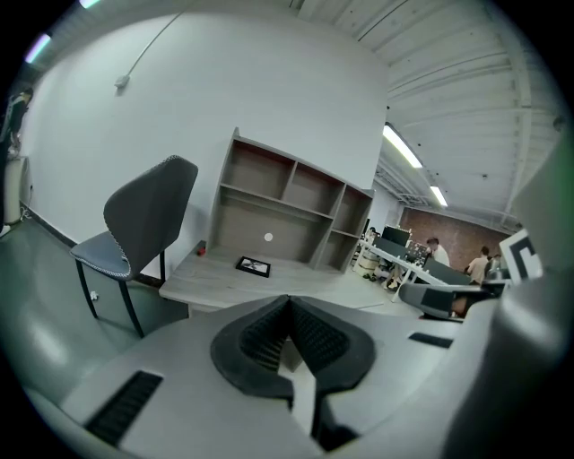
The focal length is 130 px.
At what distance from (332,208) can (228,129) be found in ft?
2.384

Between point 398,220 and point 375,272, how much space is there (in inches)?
124.89

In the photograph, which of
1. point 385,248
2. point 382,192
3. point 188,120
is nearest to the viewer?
point 188,120

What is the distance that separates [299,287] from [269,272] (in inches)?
6.08

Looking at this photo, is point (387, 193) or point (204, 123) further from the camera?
point (387, 193)

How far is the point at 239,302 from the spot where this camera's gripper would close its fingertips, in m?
0.369

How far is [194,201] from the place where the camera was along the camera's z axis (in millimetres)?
640

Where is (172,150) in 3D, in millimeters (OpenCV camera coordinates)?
(-606, -422, 529)

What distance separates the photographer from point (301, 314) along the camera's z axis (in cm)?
9.0

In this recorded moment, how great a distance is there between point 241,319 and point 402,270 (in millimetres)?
3633

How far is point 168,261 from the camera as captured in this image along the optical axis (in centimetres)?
66.9

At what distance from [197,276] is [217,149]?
61.8cm

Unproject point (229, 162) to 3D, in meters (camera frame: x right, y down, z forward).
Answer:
(-0.280, -0.325, 0.589)

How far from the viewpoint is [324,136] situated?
72.7cm

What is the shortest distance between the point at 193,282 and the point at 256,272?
0.267 metres

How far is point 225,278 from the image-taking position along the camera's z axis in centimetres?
48.1

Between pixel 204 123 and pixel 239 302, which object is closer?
pixel 239 302

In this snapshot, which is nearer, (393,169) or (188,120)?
(188,120)

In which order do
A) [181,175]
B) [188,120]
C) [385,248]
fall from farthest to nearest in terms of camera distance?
[385,248] > [188,120] > [181,175]

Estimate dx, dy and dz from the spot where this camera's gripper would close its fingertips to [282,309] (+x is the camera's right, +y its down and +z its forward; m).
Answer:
(-0.011, 0.010, -0.013)

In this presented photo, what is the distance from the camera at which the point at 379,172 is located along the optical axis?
10.801ft

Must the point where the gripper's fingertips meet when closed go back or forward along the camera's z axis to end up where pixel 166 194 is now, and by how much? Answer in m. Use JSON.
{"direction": "forward", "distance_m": 0.231}

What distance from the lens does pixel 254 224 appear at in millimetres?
762

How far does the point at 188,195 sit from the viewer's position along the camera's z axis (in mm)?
539

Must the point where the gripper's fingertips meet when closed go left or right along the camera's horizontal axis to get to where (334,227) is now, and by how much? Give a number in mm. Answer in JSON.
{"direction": "right", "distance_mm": 324}

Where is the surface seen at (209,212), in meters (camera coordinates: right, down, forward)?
(-0.424, -0.091, 0.679)

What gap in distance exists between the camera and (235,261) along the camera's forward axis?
0.626 m
